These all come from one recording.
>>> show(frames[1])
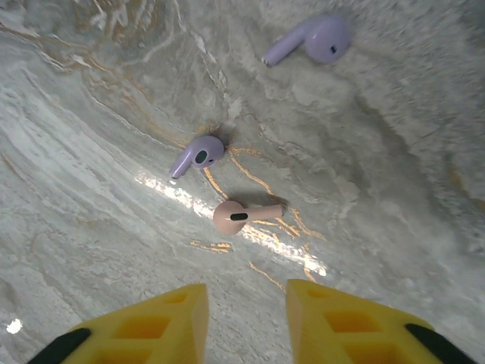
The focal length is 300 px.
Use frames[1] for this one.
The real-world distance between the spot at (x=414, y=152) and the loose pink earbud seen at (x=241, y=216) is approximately 7.5 cm.
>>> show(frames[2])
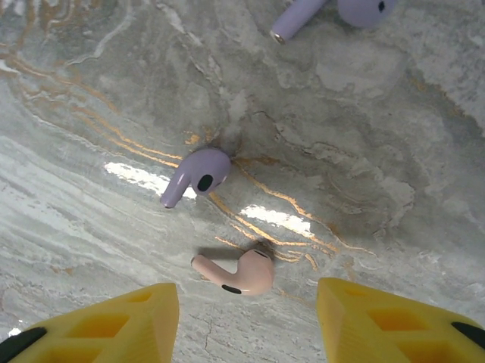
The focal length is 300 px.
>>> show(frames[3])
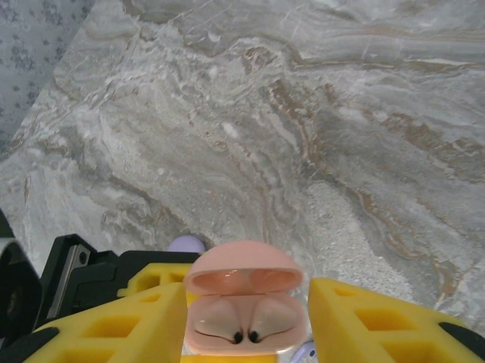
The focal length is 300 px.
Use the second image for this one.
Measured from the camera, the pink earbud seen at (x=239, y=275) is 11.5 cm away.
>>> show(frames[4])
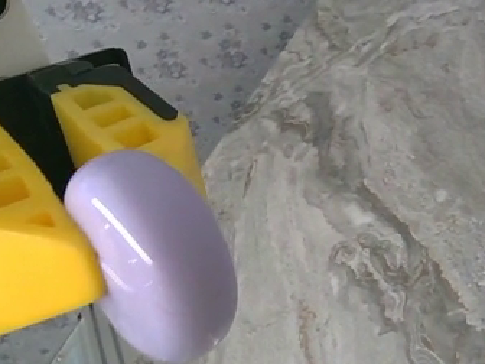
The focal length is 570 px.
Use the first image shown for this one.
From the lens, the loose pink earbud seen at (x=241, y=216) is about 13.1 cm away.
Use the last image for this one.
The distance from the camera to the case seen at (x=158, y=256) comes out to 10.3 cm.
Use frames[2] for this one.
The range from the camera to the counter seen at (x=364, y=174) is 9.8 cm.
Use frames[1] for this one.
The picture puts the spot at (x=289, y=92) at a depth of 12.4 cm.
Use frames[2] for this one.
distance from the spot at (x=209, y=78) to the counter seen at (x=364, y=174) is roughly 5.9 cm
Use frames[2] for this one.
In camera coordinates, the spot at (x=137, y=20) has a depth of 9.0 cm.
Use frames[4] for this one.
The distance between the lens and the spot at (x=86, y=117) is 15.4 cm.
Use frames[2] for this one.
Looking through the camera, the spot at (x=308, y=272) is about 11.8 cm away.
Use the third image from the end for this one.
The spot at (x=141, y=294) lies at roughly 8.2 cm from the camera.
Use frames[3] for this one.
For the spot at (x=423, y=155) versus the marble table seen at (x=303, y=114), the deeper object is the marble table seen at (x=303, y=114).
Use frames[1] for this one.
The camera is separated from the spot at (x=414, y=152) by 11.6 cm.
